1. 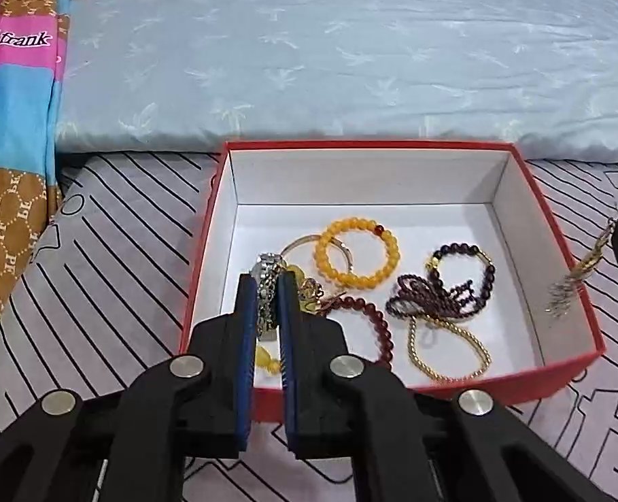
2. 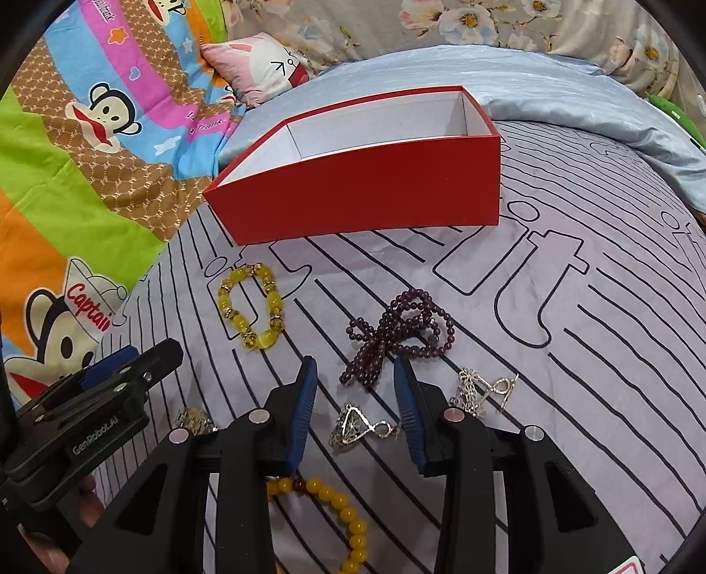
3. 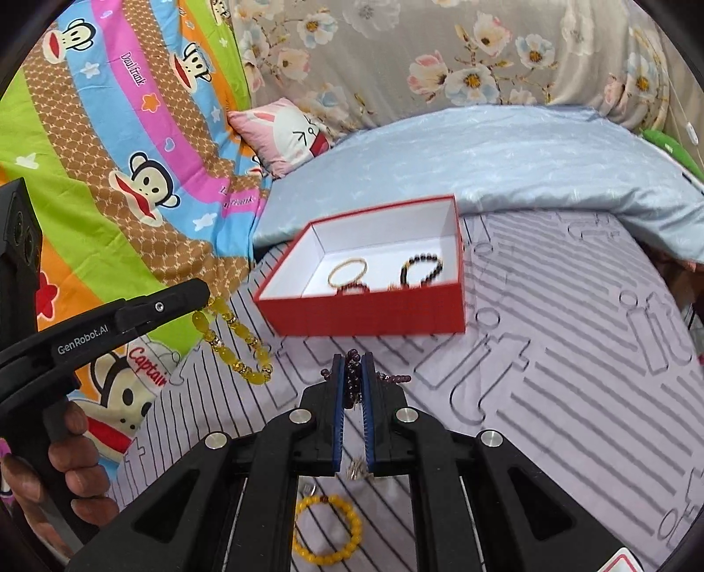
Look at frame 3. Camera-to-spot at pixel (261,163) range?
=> 91.2 centimeters
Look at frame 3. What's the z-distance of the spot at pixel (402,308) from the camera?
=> 24.2 centimeters
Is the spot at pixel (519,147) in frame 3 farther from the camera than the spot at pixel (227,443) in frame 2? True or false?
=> True
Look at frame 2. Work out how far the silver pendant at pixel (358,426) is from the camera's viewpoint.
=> 11.8 centimeters
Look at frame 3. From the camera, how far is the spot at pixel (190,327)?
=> 42.0 centimeters
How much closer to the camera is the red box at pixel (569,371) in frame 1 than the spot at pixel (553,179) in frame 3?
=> 14.5 centimeters
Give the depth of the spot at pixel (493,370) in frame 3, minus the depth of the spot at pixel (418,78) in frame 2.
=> -20.1 centimeters
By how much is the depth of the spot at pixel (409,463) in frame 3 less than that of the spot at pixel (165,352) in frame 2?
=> 6.9 centimeters
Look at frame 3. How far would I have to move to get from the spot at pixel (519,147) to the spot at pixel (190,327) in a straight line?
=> 79.6 centimeters
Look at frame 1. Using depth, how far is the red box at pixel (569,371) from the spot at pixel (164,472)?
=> 22.2 centimeters
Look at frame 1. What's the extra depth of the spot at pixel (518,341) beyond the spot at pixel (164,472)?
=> 20.7 centimeters
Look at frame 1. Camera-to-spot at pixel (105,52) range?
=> 44.0 centimeters
